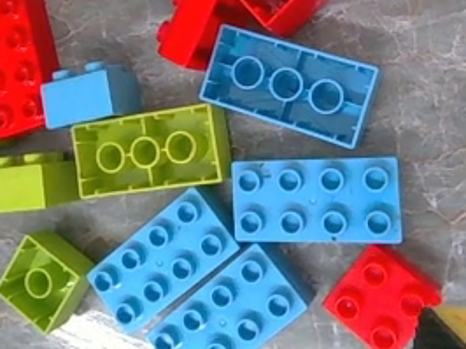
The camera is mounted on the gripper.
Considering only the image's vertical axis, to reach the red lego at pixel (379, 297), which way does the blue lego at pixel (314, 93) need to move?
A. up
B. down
B
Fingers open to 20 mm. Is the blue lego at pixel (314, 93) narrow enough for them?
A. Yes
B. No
B
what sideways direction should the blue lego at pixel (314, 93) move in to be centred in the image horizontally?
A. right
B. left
B
